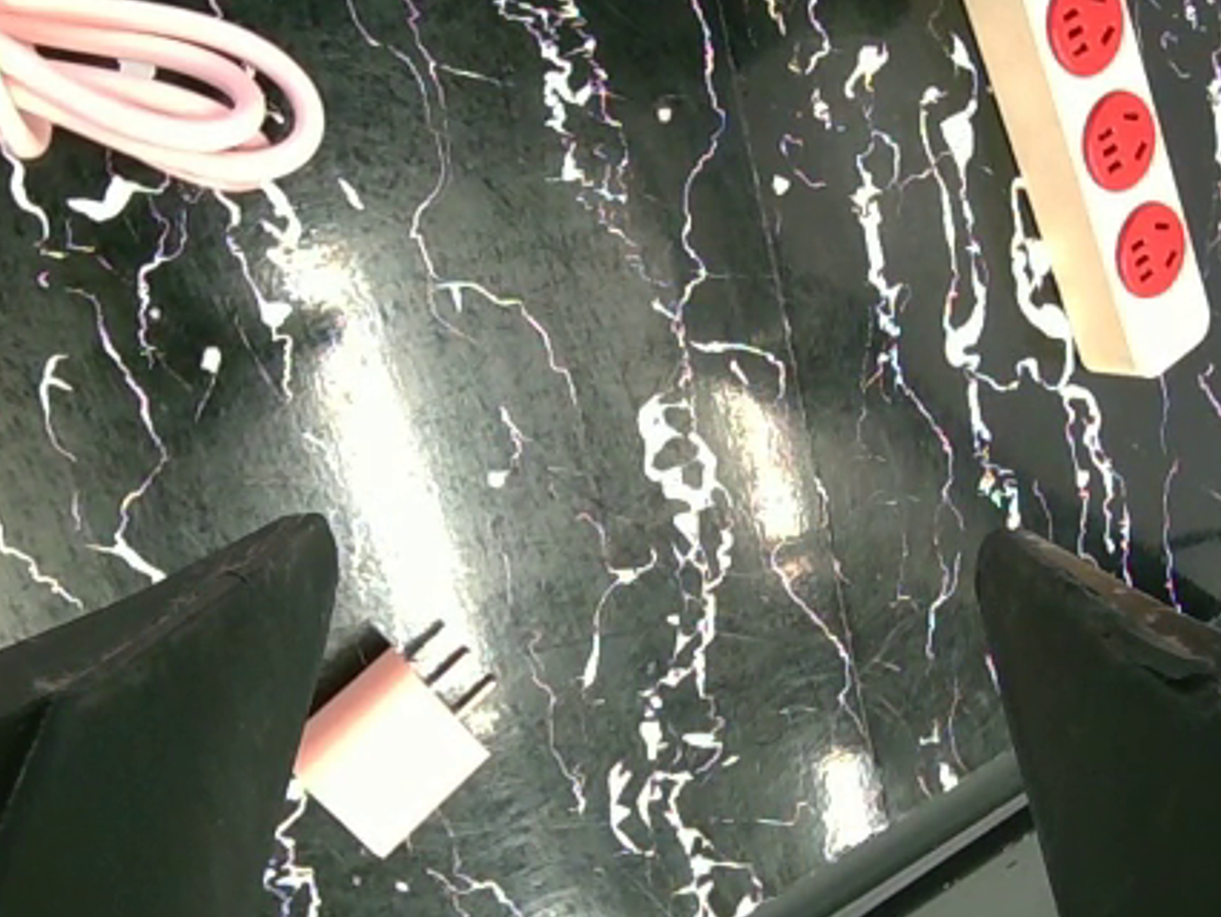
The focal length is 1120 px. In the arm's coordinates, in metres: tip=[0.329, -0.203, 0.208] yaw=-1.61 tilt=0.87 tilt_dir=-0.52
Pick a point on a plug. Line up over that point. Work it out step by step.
Plug: pixel (385, 752)
Where the gripper would land: (337, 396)
Error right in the image: about 0.006 m
Error up in the image: about -0.099 m
Image right, in the arm's axes = (cos(yaw), sin(yaw)) = (cos(-1.61), sin(-1.61)) = (-0.039, -0.999)
Image up, in the arm's axes = (-sin(yaw), cos(yaw)) = (0.999, -0.039)
Move = error right * image right + error up * image up = 0.006 * (-0.039, -0.999) + (-0.099) * (0.999, -0.039) = (-0.099, -0.002) m
Goal = tip + move = (0.329, -0.203) + (-0.099, -0.002) = (0.230, -0.205) m
Distance to move = sqrt((-0.099)^2 + (-0.002)^2) = 0.099 m
Lined up to begin with (within 0.02 m)? 0.099 >= 0.02, so no
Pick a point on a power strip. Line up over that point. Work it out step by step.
Power strip: pixel (1059, 50)
Where the gripper would land: (337, 396)
Error right in the image: about 0.240 m
Error up in the image: about 0.114 m
Image right, in the arm's axes = (cos(yaw), sin(yaw)) = (cos(-1.61), sin(-1.61)) = (-0.039, -0.999)
Image up, in the arm's axes = (-sin(yaw), cos(yaw)) = (0.999, -0.039)
Move = error right * image right + error up * image up = 0.240 * (-0.039, -0.999) + 0.114 * (0.999, -0.039) = (0.105, -0.244) m
Goal = tip + move = (0.329, -0.203) + (0.105, -0.244) = (0.434, -0.447) m
Distance to move = sqrt(0.105^2 + (-0.244)^2) = 0.266 m
Lined up to begin with (within 0.02 m)? 0.266 >= 0.02, so no
